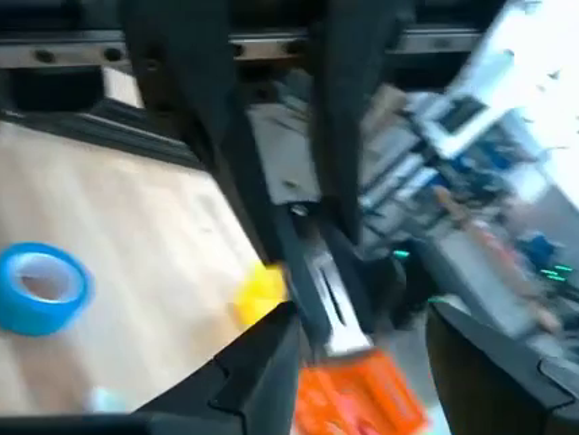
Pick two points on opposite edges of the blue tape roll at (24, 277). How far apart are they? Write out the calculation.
Physical size ≈ 5.9 cm
Edges: (15, 331), (56, 249)
Apparent size = √((56 - 15)² + (331 - 249)²) = 92 px
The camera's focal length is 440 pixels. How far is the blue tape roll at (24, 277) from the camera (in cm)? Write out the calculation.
Depth = focal length · physical size / apparent size = 440 · 5.9 / 92 = 28.2 cm
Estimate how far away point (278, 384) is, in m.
0.08
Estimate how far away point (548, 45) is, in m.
3.30
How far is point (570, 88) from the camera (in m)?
3.24
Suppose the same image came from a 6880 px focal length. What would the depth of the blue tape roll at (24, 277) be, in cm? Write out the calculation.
Depth = focal length · physical size / apparent size = 6880 · 5.9 / 92 = 441.2 cm
